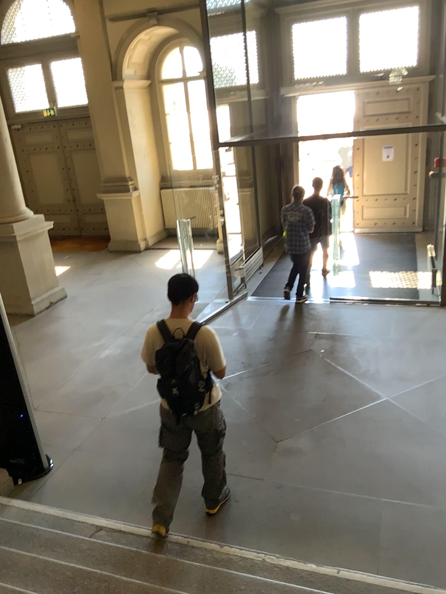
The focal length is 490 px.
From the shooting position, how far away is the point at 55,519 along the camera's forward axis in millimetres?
3410

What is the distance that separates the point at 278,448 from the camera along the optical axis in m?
4.23

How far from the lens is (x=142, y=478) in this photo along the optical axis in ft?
13.4

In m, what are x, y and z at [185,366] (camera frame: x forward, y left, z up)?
(2.97, 0.22, -0.46)

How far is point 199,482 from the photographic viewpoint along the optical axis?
3.95m

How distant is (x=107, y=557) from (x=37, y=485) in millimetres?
1325

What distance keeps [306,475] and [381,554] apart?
0.86 meters

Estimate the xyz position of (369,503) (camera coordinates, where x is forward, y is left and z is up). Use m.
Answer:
(3.57, -1.07, -1.54)

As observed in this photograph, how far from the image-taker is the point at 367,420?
176 inches

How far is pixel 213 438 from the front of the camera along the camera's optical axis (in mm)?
3463

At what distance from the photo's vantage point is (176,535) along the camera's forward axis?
3.28m

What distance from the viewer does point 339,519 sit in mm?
3457

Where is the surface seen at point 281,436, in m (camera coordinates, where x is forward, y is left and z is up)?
(4.38, -0.52, -1.29)

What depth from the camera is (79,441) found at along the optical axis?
4.55 m
